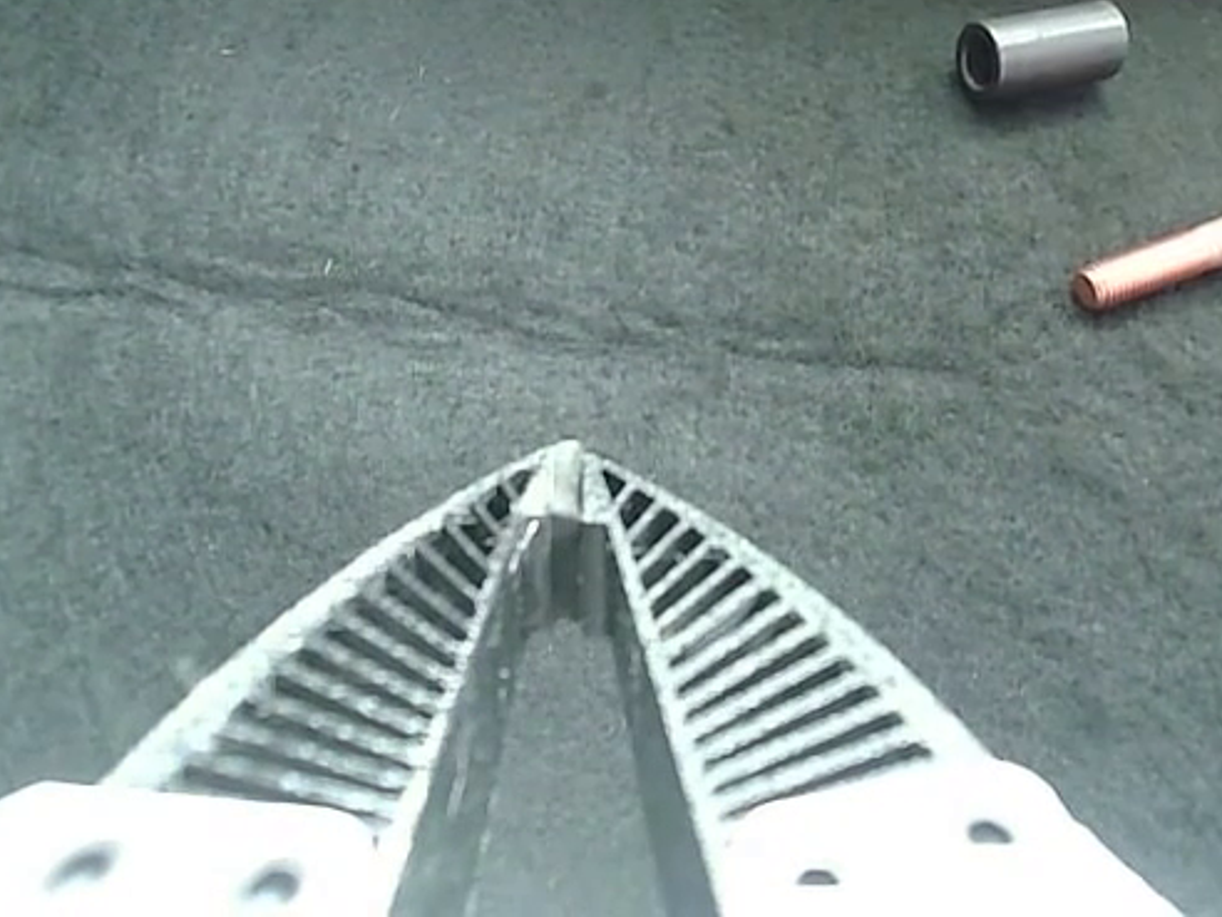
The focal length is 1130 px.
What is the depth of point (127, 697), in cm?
16.0
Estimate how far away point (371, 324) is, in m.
0.194
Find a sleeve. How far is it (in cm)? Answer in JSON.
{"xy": [1041, 53], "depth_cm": 23.5}
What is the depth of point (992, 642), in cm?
18.5
